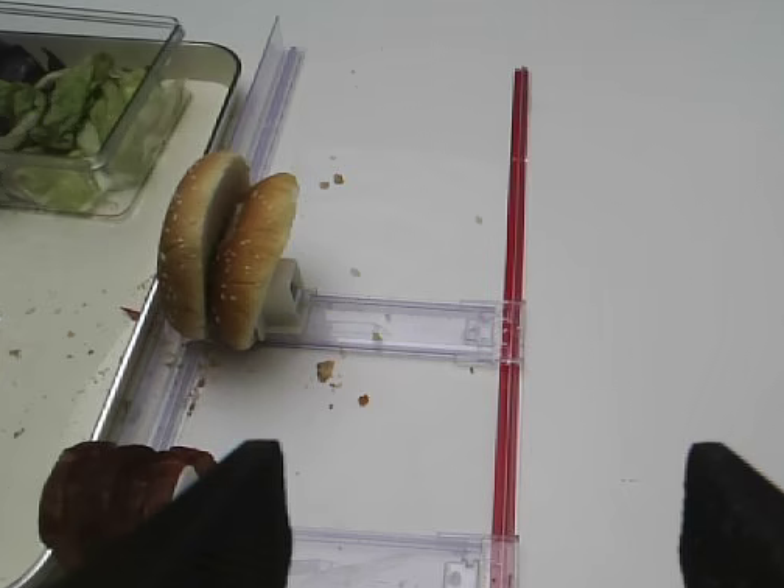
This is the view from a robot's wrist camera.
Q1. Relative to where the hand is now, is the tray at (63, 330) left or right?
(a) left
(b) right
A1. a

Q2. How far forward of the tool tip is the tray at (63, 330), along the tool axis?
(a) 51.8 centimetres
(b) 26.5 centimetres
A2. b

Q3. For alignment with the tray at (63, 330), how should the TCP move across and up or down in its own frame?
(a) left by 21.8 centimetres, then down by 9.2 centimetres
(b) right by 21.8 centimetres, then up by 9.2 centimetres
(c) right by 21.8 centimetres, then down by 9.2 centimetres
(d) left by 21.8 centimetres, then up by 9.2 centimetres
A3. a

